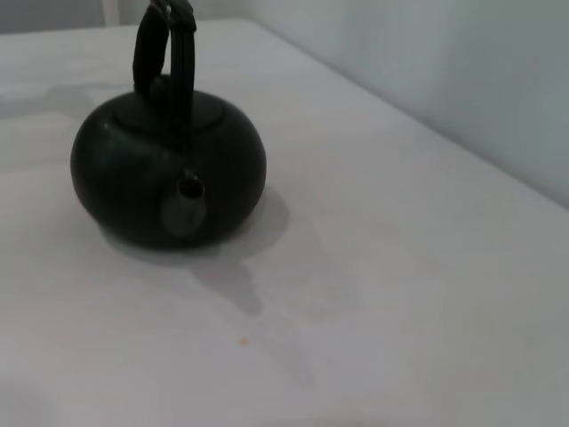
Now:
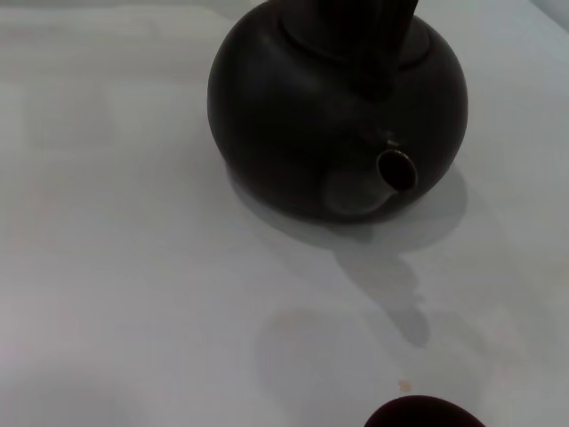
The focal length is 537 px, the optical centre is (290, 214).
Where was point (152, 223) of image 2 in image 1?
[44, 276]
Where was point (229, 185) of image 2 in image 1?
[104, 239]
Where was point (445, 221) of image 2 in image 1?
[274, 233]
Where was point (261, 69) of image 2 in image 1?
[104, 146]
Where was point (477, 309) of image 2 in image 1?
[296, 285]
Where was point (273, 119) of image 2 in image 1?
[118, 178]
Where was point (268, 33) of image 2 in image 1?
[106, 122]
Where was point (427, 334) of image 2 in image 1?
[260, 307]
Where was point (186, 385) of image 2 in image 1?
[79, 374]
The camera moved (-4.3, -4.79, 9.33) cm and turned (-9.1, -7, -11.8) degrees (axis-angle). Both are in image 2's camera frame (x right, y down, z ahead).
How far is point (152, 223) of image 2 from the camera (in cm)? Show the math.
Match in image 1: (44, 276)
Lens distortion: small
Without the rotation = (44, 276) rotated by (9.1, 7, 11.8) degrees = (120, 147)
Disparity in y = 147 - 223 = -76 px
Pixels from centre = 147 - 214 = -67 px
Depth = (focal length * move down - pixels from centre * move ahead) / disparity = (537 * (-4.79) - (-67) * 9.33) / (-76) = (-2572.23 - (-625.11)) / (-76) = -1947.12 / (-76) = 25.6 cm
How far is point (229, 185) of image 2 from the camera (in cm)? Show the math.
Match in image 1: (104, 239)
Lens distortion: small
Without the rotation = (104, 239) rotated by (9.1, 7, 11.8) degrees = (181, 123)
Disparity in y = 123 - 185 = -62 px
Pixels from centre = 123 - 214 = -91 px
Depth = (focal length * move down - pixels from centre * move ahead) / disparity = (537 * (-4.79) - (-91) * 9.33) / (-62) = (-2572.23 - (-849.03)) / (-62) = -1723.2 / (-62) = 27.8 cm
